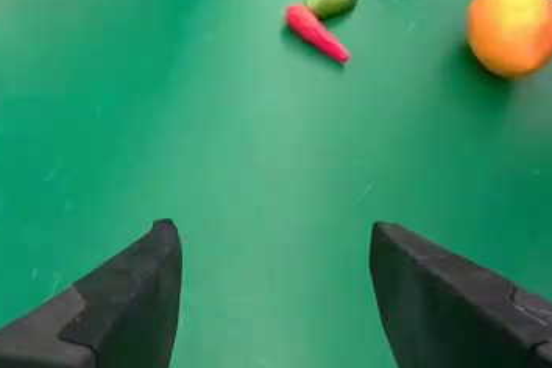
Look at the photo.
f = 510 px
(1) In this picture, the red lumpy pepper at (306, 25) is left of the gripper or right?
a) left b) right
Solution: b) right
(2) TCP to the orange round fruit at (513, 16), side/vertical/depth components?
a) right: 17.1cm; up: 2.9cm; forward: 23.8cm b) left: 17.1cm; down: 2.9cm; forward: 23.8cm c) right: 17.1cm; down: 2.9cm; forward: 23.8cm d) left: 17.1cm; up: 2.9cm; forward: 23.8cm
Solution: a) right: 17.1cm; up: 2.9cm; forward: 23.8cm
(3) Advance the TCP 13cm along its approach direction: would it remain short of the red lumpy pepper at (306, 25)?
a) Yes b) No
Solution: a) Yes
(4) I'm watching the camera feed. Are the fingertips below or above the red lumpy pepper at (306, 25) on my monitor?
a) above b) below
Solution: b) below
